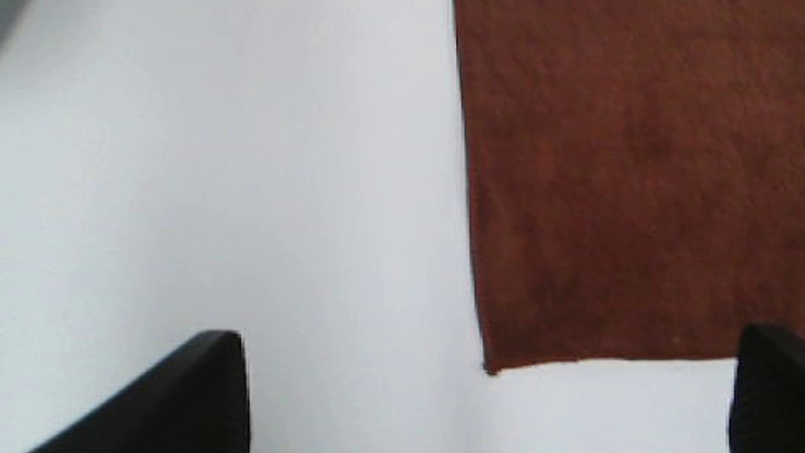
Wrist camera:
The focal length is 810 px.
- distance left right from fingers to the towel located at (708, 90)?
(A) right: 12 cm
(B) left: 12 cm
- (A)
- how far do I still have to push forward to be even with the towel located at (708, 90)
(A) 99 cm
(B) 33 cm
(C) 57 cm
- (B)
